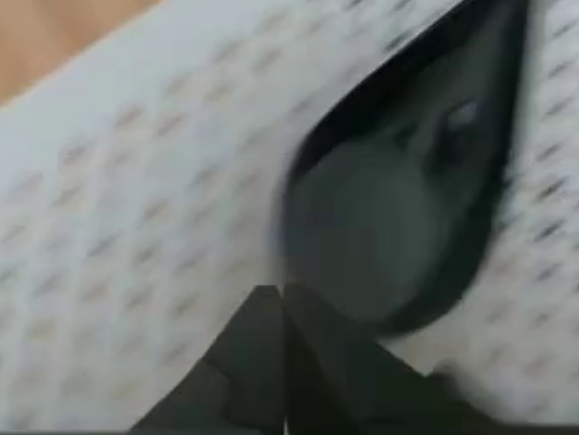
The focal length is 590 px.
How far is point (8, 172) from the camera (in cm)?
15.0
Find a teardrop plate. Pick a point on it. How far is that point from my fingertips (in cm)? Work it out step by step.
Where the fingertips would meet: pixel (282, 309), depth ≈ 10.9 cm
Teardrop plate: pixel (412, 177), depth ≈ 14.6 cm
Forward = object depth − fingertip depth = 14.6 − 10.9 = 3.7 cm
Right of the fingertips ≈ 3.6 cm
Down from the fingertips ≈ -2.6 cm
Total distance = √(forward² + right² + down²) = √(3.7² + 3.6² + (-2.6)²) = 5.8 cm
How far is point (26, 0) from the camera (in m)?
0.306
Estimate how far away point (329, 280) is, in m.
0.142
